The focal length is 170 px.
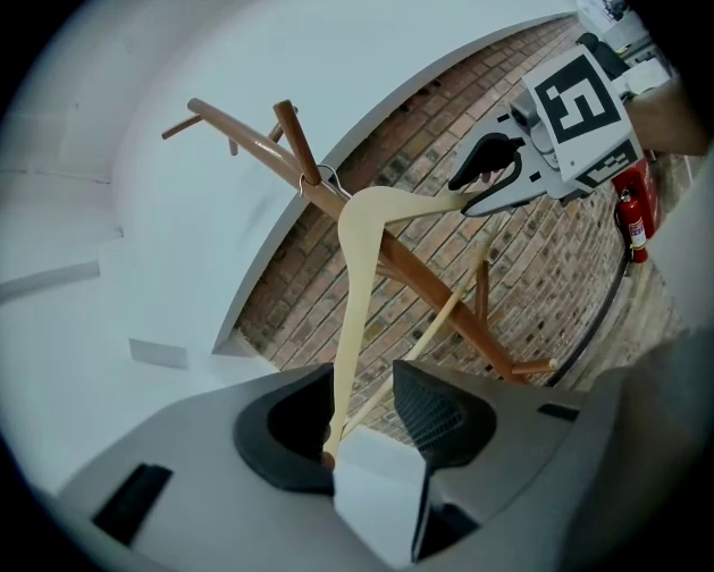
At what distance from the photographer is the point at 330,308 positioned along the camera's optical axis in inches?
21.72

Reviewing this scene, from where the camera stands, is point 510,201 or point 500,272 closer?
point 510,201

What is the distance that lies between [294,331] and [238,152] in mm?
585

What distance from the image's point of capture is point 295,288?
0.553m

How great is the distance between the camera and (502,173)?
0.381 meters

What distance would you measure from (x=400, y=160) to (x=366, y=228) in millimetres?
422

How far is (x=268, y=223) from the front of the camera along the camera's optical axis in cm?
36.8

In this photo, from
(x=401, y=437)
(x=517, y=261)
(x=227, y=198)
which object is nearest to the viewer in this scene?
(x=227, y=198)

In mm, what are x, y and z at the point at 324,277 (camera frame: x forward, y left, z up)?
(531, 103, 27)

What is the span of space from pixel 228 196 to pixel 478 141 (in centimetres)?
52.9

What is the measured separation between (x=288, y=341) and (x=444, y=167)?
78.3 centimetres

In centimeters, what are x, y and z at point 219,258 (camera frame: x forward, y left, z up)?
(40.3, 38.3, 7.6)

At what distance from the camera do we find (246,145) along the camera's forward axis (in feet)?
0.570

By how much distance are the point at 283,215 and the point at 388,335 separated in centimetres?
46.6

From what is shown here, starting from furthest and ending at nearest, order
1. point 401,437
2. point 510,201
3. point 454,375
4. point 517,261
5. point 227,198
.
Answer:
point 401,437
point 517,261
point 227,198
point 510,201
point 454,375

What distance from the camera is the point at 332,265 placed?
1.704 feet

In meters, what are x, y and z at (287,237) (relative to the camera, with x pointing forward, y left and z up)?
(0.515, 0.221, 0.154)

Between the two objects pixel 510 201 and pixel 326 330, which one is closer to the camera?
pixel 510 201

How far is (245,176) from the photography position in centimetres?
34.4

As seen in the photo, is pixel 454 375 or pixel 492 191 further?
pixel 492 191

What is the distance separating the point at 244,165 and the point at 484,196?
0.511 metres

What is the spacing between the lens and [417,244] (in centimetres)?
47.3

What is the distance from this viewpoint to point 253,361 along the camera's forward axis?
0.606m
